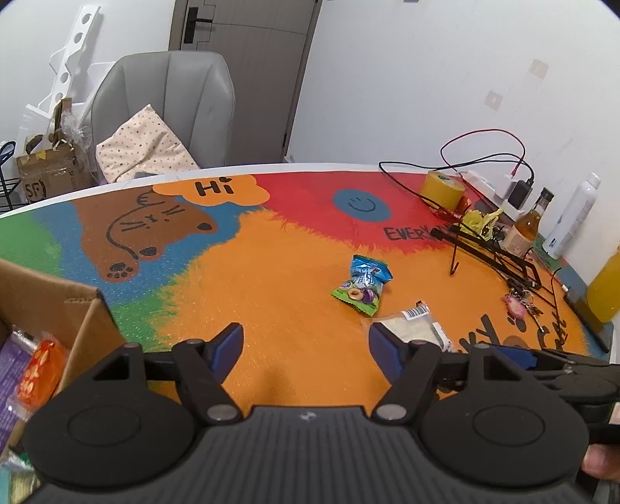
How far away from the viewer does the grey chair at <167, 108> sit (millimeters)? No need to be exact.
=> 781 mm
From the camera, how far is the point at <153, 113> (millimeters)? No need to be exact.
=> 732 mm
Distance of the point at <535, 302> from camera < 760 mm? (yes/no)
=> yes
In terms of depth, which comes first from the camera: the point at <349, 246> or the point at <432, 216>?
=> the point at <349, 246>
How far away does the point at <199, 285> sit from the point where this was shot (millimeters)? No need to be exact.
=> 263 mm
